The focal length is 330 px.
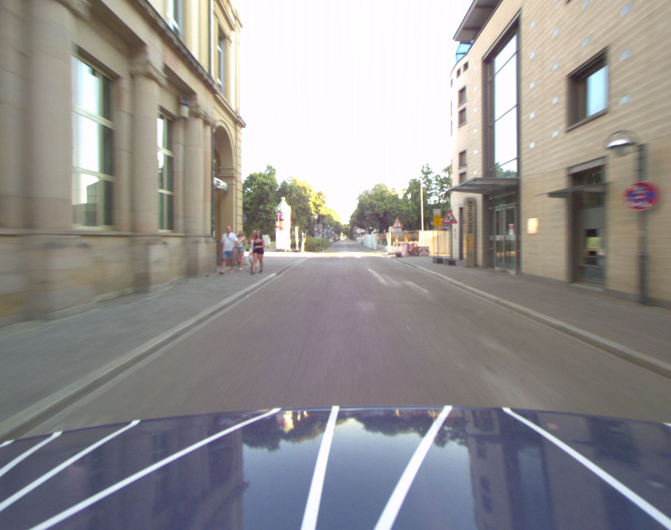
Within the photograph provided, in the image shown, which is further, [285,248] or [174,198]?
[285,248]

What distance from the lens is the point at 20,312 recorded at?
18.1ft

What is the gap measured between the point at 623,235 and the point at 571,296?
6.93 feet

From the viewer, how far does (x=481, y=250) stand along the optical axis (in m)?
15.1

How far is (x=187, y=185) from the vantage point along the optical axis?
1103 centimetres

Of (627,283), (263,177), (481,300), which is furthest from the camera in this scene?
(263,177)

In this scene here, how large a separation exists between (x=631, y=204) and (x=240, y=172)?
14.7m

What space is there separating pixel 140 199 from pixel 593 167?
1144 centimetres

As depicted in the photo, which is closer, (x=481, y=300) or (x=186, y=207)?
(x=481, y=300)

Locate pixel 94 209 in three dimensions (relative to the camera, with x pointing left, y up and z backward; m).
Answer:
(5.49, 1.27, -7.48)

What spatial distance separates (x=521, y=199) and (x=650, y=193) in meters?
5.17

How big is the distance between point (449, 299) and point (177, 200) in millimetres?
9035

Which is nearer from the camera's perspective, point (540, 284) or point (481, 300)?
point (481, 300)

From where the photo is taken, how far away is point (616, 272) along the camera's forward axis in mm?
7659

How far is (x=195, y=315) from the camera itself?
7073 mm

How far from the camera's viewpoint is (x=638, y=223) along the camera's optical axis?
6983mm

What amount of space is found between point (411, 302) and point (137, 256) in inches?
275

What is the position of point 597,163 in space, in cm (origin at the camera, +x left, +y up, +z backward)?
(-644, 252, -801)

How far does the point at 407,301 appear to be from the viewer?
28.4 ft

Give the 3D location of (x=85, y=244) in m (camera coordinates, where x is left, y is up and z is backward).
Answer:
(5.25, 0.46, -6.98)

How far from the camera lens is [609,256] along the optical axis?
789cm

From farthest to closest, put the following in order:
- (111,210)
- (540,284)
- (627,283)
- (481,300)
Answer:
1. (540,284)
2. (481,300)
3. (111,210)
4. (627,283)

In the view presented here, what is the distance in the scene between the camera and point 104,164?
7.91 metres
